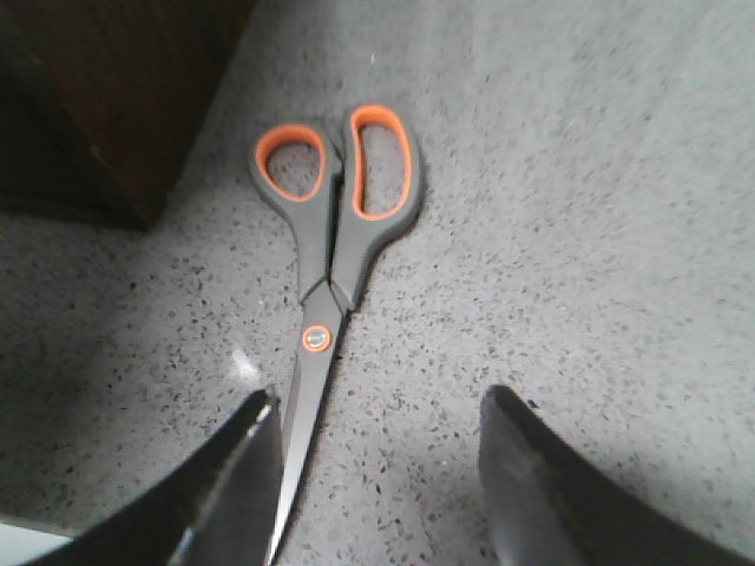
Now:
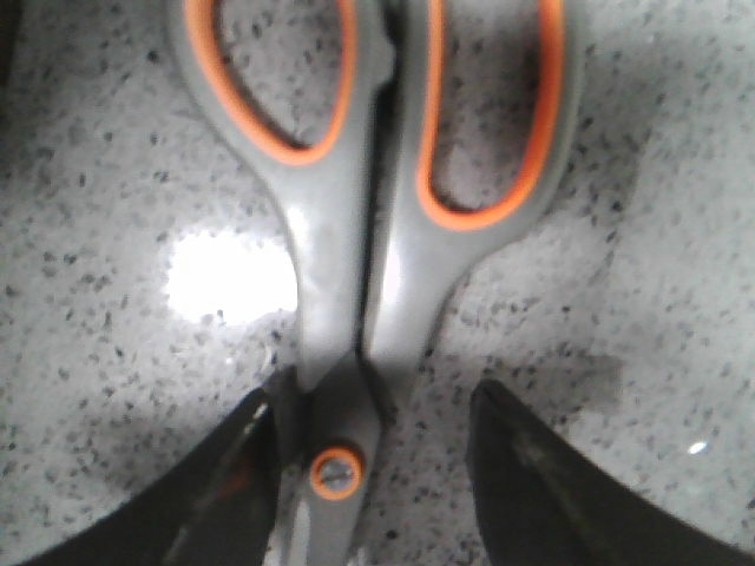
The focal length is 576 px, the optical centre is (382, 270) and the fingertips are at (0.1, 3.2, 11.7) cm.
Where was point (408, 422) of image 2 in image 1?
[358, 328]
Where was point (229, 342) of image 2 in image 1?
[262, 293]
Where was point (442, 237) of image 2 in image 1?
[365, 223]
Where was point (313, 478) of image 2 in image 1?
[304, 340]
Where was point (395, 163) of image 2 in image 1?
[343, 200]
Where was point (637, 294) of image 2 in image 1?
[469, 257]
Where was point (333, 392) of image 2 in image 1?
[315, 299]
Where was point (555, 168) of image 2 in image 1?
[413, 195]
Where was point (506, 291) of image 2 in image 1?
[404, 260]
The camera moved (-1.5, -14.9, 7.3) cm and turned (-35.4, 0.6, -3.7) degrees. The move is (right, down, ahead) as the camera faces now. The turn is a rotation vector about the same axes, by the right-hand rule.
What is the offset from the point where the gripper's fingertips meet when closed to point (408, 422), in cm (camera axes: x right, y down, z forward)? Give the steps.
Same point in image 1: (358, 328)
Lens distortion: small
With the camera's turn undone = (358, 328) rotated by (35.4, -0.6, 3.7) degrees = (357, -60)
Disparity in y = -60 - 422 = -482 px
Pixels from centre = -60 - 270 = -330 px
Depth = (focal length * move down - pixels from centre * move ahead) / disparity = (576 * (-14.9) - (-330) * 7.3) / (-482) = (-8582.4 - (-2409)) / (-482) = -6173.4 / (-482) = 12.8 cm
Right of the camera = (x - centre x) * depth / focal length = (408 - 382) * 12.8 / 576 = 0.6 cm
Down from the camera = (y - centre y) * depth / focal length = (422 - 270) * 12.8 / 576 = 3.4 cm
Offset = (right, down, depth) - fingertips = (0.6, 3.4, 12.8) - (0.1, 3.2, 11.7) = (0.5, 0.2, 1.1) cm
Between the fingers? maybe
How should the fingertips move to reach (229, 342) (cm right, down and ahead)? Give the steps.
Same point in image 1: (262, 293)
Lens distortion: small
With the camera's turn undone = (262, 293) rotated by (35.4, -0.6, 3.7) degrees = (243, -117)
Disparity in y = -117 - 342 = -459 px
Pixels from centre = -117 - 270 = -387 px
Depth = (focal length * move down - pixels from centre * move ahead) / disparity = (576 * (-14.9) - (-387) * 7.3) / (-459) = (-8582.4 - (-2825.1)) / (-459) = -5757.3 / (-459) = 12.5 cm
Right of the camera = (x - centre x) * depth / focal length = (229 - 382) * 12.5 / 576 = -3.3 cm
Down from the camera = (y - centre y) * depth / focal length = (342 - 270) * 12.5 / 576 = 1.6 cm
Offset = (right, down, depth) - fingertips = (-3.3, 1.6, 12.5) - (0.1, 3.2, 11.7) = (-3.4, -1.6, 0.8) cm
Between the fingers? maybe
